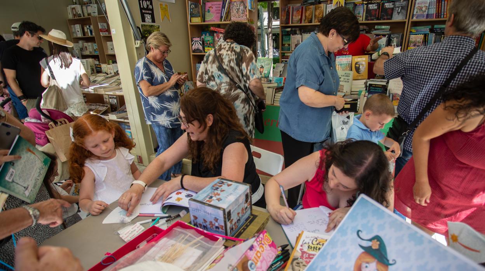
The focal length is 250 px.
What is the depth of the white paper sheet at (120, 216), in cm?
113.9
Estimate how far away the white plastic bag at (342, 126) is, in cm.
194.3
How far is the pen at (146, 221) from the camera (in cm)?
109.8
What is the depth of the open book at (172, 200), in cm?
119.9
